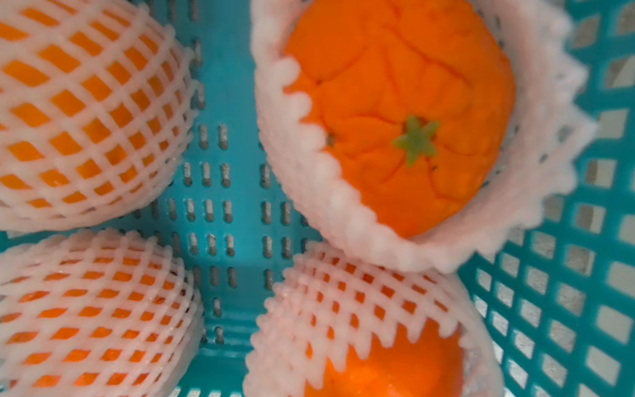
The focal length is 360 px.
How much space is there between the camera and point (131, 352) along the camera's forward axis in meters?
0.119

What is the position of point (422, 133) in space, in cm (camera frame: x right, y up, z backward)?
(2.5, 1.4, -8.6)

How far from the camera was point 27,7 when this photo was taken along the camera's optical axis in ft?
0.310

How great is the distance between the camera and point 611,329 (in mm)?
80

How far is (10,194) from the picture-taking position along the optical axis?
0.098m

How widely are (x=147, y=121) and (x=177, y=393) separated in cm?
12.1

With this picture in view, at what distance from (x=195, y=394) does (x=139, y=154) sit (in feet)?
0.363

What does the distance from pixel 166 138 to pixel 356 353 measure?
3.79 inches

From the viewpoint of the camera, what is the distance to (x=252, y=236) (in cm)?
16.3

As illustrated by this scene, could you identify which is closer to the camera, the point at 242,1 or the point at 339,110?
the point at 339,110

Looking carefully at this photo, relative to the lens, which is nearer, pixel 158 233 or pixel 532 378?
pixel 532 378

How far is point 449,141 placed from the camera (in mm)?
86

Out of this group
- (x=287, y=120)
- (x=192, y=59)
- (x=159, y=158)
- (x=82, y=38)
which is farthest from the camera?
(x=192, y=59)

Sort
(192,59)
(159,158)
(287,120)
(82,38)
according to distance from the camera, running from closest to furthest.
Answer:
(287,120) → (82,38) → (159,158) → (192,59)

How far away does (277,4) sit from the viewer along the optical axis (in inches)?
3.15

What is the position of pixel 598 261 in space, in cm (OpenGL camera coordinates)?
(7.0, -1.5, -8.6)

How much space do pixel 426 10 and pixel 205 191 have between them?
4.49 inches

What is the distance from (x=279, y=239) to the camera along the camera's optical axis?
0.161 m

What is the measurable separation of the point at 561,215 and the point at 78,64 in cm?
13.6

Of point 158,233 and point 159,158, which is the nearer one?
point 159,158

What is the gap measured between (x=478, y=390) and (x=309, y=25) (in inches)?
4.17

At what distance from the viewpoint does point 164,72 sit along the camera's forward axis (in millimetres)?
125

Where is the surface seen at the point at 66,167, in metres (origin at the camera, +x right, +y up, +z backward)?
(-0.068, 0.007, -0.101)
